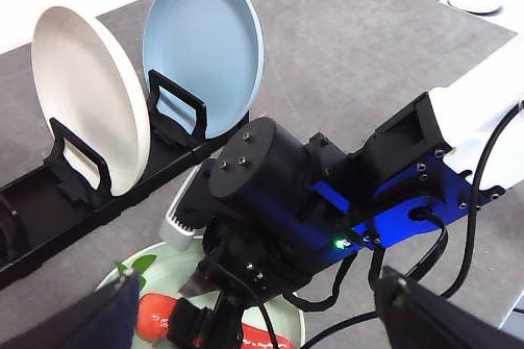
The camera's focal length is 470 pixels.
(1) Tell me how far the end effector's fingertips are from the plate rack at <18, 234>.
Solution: 0.424 m
